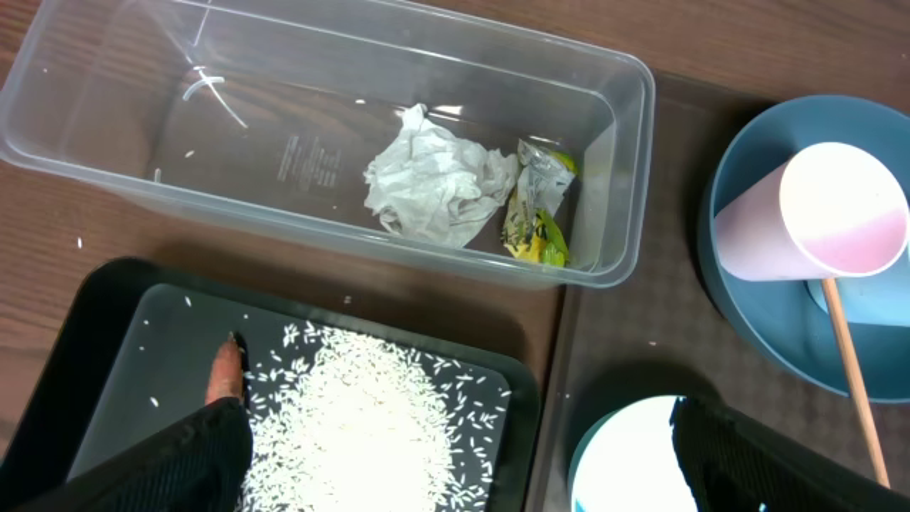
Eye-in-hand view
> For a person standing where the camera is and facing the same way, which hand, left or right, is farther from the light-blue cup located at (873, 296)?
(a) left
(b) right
a
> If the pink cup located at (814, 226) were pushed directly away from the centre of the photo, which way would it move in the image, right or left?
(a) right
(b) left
a
